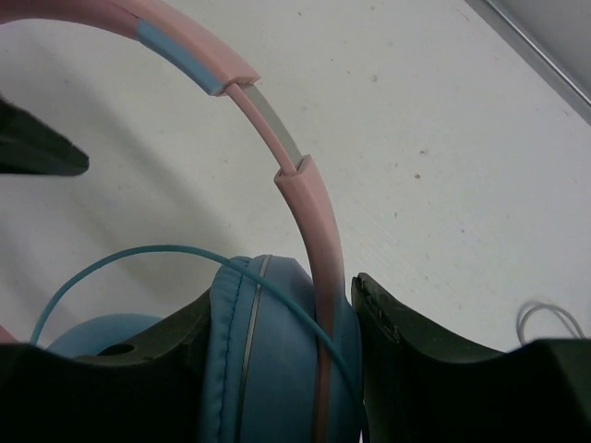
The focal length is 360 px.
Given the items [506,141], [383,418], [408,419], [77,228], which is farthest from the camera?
[506,141]

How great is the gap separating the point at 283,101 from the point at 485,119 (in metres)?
0.218

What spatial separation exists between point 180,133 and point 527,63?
0.398 m

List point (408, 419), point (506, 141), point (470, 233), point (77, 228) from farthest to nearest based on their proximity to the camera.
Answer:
point (506, 141), point (470, 233), point (77, 228), point (408, 419)

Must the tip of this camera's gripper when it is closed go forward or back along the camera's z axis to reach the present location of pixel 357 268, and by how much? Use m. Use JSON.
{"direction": "forward", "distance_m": 0.178}

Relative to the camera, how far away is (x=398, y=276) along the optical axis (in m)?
0.333

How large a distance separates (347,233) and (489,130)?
0.656 ft

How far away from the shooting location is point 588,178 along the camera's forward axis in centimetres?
39.5

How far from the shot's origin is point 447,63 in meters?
0.382

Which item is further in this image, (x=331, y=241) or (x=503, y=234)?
(x=503, y=234)

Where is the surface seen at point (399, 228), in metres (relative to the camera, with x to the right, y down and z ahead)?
(0.099, 0.001, 0.341)

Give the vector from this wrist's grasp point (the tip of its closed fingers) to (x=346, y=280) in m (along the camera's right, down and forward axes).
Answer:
(0.048, 0.024, 0.174)

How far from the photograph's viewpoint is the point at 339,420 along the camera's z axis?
0.088 meters

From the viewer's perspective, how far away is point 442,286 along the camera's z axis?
13.39 inches

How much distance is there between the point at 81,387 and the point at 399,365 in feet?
0.188

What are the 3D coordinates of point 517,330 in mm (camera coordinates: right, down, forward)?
(218, 101, 348)

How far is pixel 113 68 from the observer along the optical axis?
311mm

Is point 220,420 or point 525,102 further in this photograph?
point 525,102

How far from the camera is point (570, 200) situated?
0.385m

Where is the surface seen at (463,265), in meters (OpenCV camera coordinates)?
(0.164, 0.037, 0.348)

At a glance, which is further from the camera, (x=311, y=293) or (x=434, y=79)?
(x=434, y=79)

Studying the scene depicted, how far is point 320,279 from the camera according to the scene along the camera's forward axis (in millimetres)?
103

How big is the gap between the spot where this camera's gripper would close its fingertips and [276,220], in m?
0.174

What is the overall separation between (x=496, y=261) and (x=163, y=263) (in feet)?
1.030

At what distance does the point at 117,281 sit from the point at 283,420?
0.244 m

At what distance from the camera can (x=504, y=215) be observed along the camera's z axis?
0.366 meters

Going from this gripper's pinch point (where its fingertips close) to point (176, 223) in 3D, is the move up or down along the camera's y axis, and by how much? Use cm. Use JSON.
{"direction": "up", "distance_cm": 2.6}
